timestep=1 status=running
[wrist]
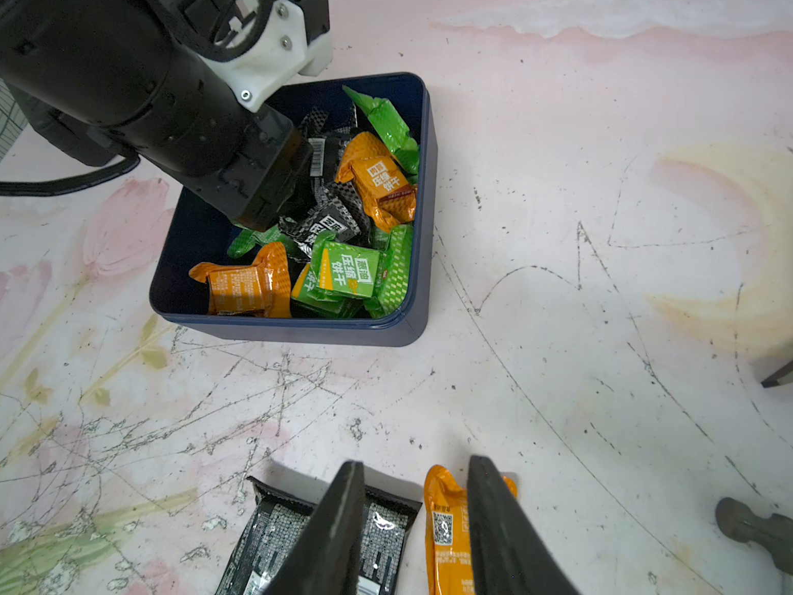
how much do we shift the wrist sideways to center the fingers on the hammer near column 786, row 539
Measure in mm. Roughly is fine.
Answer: right: 181
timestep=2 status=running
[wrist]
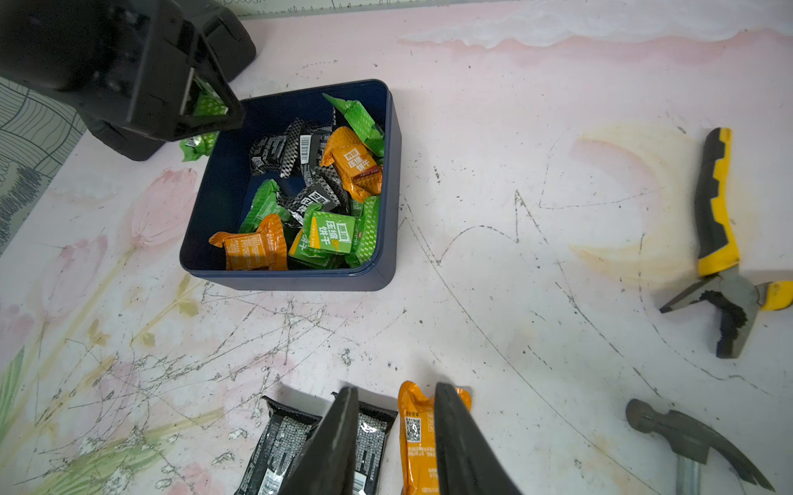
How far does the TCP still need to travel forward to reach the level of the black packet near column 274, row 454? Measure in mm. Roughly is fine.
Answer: 58
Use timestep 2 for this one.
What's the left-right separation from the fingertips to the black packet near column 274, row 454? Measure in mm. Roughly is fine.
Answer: left: 89
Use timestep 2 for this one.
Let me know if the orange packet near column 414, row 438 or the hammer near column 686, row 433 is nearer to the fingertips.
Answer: orange packet
